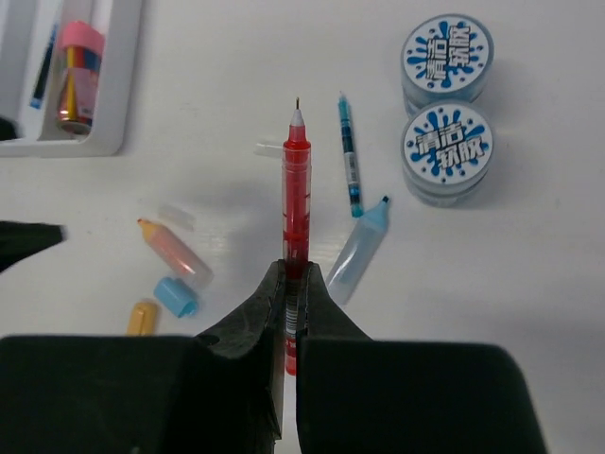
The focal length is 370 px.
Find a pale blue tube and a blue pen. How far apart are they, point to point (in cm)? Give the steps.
Pale blue tube: at (355, 255), depth ≈ 32.7 cm
Blue pen: at (352, 170), depth ≈ 33.7 cm
Gap across the image ≈ 7.6 cm
Depth gap = 33.7 - 32.7 = 1.0 cm
Distance = sqrt(gap across the image^2 + depth gap^2) = sqrt(7.6^2 + 1.0^2) = 7.7 cm
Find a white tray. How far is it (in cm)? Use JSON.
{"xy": [28, 21], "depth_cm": 49.3}
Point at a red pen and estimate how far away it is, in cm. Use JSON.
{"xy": [297, 147], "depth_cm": 11.4}
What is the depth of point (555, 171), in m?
0.296
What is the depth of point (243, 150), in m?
0.379
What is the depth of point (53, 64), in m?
0.423
